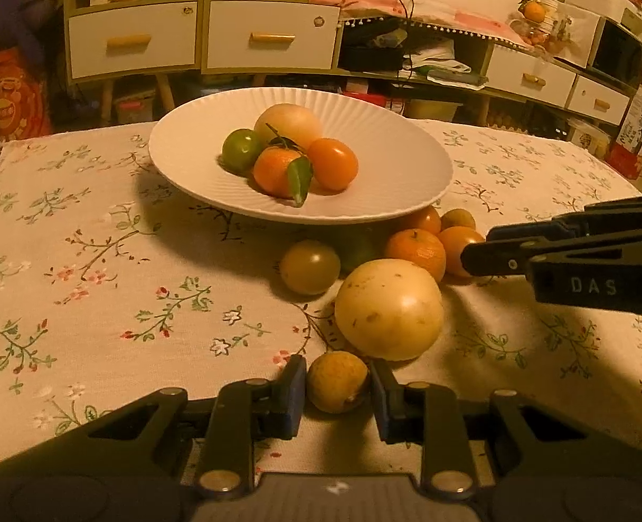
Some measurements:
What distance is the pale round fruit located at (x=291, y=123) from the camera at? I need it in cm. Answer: 26.4 centimeters
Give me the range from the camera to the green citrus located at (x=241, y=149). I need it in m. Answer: 0.254 meters
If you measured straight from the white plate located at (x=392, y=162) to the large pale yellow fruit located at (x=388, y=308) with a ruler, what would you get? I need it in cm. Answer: 16.3 centimeters
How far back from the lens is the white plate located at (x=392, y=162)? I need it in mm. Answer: 293 millimeters
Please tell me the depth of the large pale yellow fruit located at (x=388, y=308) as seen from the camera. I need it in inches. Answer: 6.5 inches
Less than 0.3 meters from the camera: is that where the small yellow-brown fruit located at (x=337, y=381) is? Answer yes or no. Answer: yes
